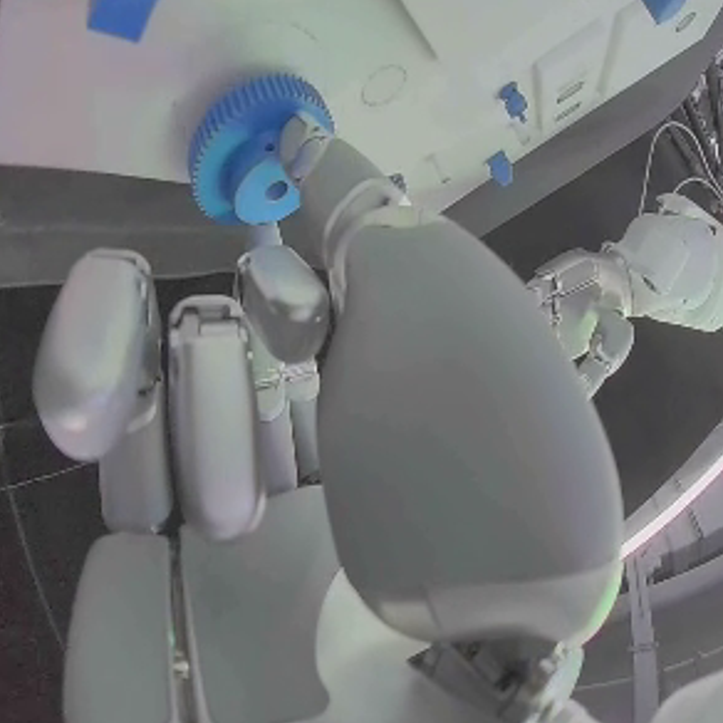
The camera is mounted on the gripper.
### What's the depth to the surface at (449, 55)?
11.3 cm.

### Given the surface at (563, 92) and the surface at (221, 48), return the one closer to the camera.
The surface at (221, 48).

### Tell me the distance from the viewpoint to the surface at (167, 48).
7.2 cm.

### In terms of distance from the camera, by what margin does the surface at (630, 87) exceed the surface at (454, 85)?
8.1 cm.

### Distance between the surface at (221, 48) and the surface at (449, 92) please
13.0 cm.

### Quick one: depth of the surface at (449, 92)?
15.9 cm.

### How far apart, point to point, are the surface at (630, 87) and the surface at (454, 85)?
26.9 cm.

